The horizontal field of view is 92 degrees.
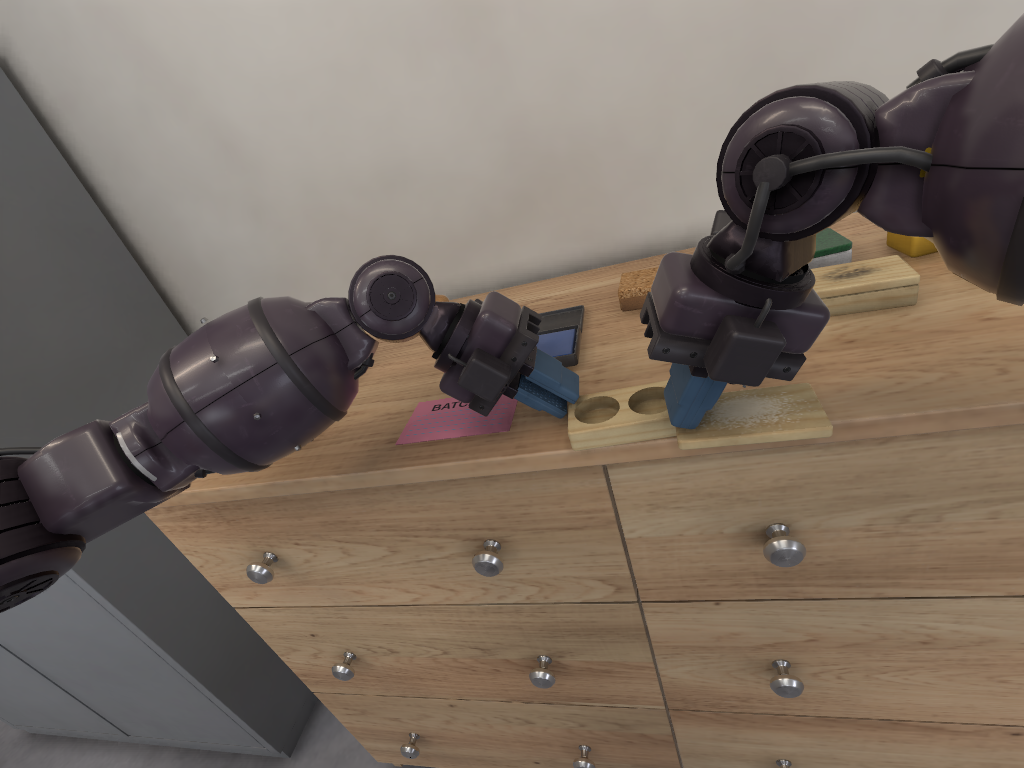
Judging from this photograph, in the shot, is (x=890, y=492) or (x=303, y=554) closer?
(x=890, y=492)

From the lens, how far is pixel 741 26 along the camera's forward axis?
23.96 inches

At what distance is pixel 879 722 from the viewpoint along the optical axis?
1.984 feet

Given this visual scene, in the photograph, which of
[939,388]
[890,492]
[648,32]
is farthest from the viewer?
[648,32]

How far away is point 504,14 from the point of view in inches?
25.32

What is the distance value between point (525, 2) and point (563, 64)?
0.08 meters

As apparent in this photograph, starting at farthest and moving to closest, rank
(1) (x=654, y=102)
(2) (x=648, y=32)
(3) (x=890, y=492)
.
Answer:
1. (1) (x=654, y=102)
2. (2) (x=648, y=32)
3. (3) (x=890, y=492)

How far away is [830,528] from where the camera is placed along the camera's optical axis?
0.45m

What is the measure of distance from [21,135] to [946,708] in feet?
4.95

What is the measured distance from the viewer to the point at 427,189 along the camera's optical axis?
78.5cm

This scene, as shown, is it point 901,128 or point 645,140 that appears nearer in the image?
point 901,128

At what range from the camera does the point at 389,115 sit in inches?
28.91

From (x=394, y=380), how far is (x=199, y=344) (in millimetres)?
300

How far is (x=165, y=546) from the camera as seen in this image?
2.995 feet

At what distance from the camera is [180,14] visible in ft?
2.32

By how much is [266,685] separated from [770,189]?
1299 mm

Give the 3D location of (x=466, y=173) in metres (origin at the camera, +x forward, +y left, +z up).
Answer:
(0.761, 0.070, 0.323)

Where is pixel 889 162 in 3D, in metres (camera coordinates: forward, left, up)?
(0.215, -0.164, 0.096)

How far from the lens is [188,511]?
611mm

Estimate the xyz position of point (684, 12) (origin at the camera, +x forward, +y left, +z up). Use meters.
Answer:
(0.611, -0.212, 0.457)

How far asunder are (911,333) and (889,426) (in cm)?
12.2

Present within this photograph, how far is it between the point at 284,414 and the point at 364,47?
1.918 feet

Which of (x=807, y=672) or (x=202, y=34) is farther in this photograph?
(x=202, y=34)
